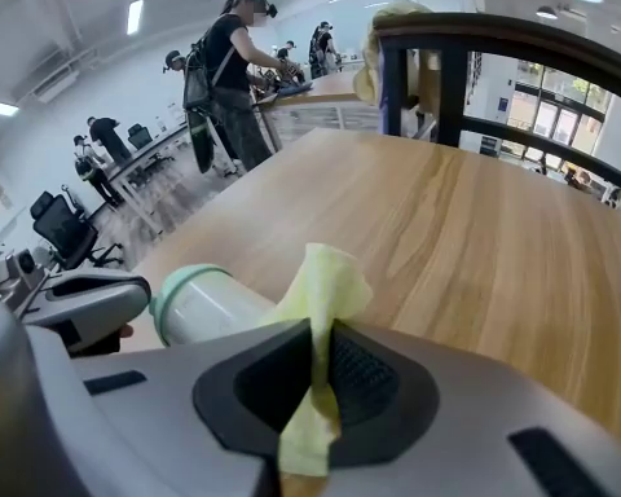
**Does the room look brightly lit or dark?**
Brightly lit

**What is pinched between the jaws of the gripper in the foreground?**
A piece of yellow cloth-like material

**What depth does the camera see the point seen at 212,303 at? I need it in cm.**
14.2 cm

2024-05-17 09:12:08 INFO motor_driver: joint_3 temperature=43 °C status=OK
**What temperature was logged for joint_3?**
43 °C

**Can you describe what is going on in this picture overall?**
A close-up gripper holds a piece of thin yellow material over a wood-grain surface, with a pale cylindrical object lying nearby. Behind it is a bright room where several people in dark clothes stand at tables, with office chairs and large windows also in view.

**What is the distance between the camera and the spot at 343,392? I need it in cm.**
9.1 cm

**the spot at 317,100 further from lens than the spot at 272,255**
Yes

